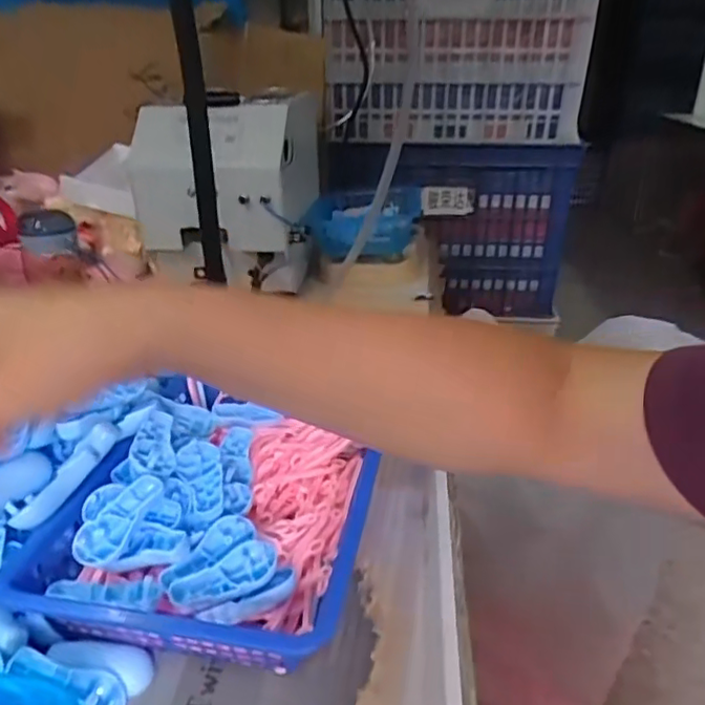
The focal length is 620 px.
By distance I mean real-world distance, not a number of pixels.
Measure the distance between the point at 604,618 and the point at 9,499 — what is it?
896 millimetres

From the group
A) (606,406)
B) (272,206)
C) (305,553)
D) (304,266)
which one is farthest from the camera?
(304,266)

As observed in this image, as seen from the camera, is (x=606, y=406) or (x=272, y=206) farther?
(x=272, y=206)

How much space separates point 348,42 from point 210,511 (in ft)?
3.855

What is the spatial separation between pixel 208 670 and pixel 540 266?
1258 mm

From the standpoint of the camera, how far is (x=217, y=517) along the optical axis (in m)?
0.446

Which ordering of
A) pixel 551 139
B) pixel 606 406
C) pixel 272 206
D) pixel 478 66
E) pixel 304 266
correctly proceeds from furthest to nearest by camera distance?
1. pixel 551 139
2. pixel 478 66
3. pixel 304 266
4. pixel 272 206
5. pixel 606 406

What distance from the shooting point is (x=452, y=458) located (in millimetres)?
317

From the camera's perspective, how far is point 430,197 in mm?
1396

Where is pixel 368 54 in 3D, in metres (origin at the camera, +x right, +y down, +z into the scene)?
(0.030, -0.552, 1.146)

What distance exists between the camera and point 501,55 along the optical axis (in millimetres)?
1262

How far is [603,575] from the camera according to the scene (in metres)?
0.958

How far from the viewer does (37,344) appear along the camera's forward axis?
25.9 cm

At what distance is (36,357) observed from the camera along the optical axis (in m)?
0.261

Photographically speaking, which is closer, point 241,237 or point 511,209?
point 241,237

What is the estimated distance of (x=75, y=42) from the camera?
111.9cm

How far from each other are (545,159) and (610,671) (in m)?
1.008

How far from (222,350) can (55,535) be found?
10.05 inches

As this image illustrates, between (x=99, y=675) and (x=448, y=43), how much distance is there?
4.373 ft

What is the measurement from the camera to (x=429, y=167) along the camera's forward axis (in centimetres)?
135.4

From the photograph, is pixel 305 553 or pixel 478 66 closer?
pixel 305 553

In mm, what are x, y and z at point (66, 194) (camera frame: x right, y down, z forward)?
(-423, -233, 916)

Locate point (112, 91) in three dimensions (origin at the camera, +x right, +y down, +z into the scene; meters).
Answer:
(-0.443, -0.482, 1.146)
